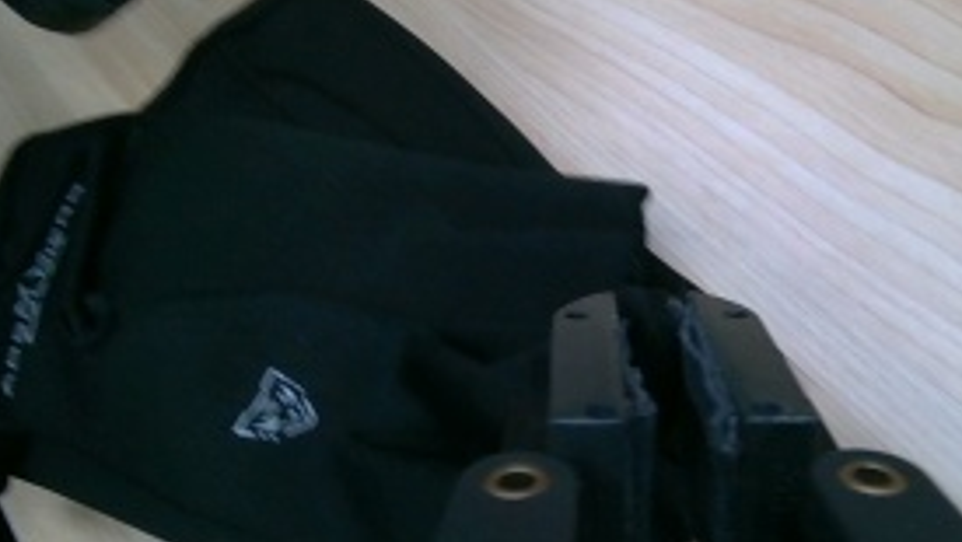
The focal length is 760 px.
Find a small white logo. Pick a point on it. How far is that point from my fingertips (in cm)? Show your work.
Where the fingertips would meet: at (646, 348), depth ~ 11.2 cm
Small white logo: at (281, 417), depth ~ 16.5 cm
Ahead = object depth - fingertip depth = 16.5 - 11.2 = 5.3 cm
Right of the fingertips ~ -7.5 cm
Down from the fingertips ~ 1.8 cm
Straight-line distance = sqrt(ahead**2 + right**2 + down**2) = sqrt(5.3**2 + (-7.5)**2 + 1.8**2) = 9.4 cm
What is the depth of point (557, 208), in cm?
18.1
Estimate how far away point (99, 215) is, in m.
0.189
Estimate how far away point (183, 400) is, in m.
0.165
